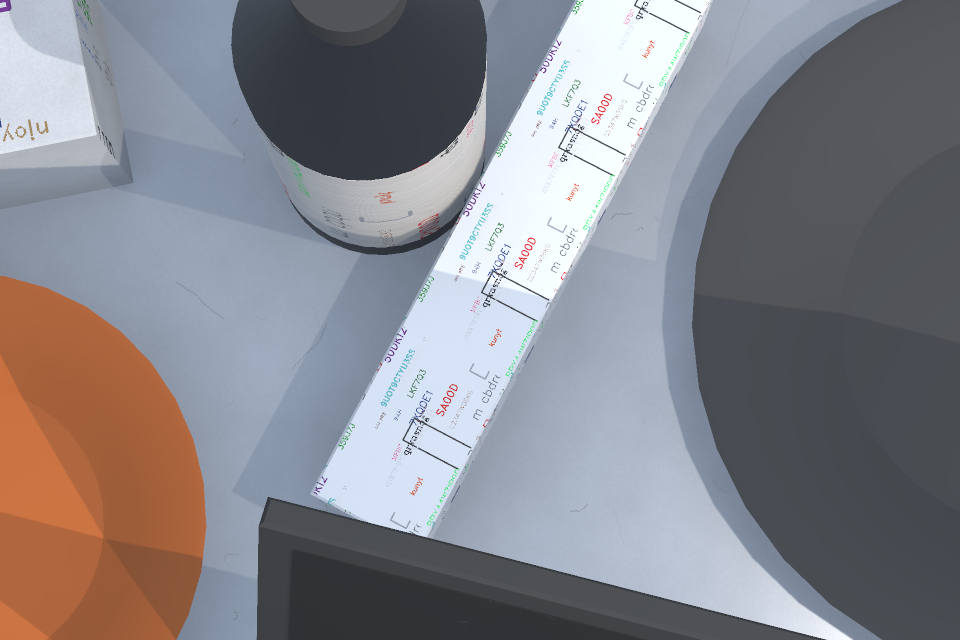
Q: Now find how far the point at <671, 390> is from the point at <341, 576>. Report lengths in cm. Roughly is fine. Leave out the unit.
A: 22
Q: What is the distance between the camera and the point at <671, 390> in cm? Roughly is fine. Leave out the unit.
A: 72
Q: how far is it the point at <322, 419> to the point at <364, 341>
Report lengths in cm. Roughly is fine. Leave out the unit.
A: 3
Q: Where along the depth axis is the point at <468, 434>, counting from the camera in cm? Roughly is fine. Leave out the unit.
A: 67
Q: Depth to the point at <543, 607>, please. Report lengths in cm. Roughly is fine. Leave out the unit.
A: 52
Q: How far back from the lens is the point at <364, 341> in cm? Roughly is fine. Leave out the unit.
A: 72
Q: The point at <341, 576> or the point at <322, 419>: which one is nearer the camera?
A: point at <341, 576>
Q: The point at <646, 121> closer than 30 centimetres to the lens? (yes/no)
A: No.
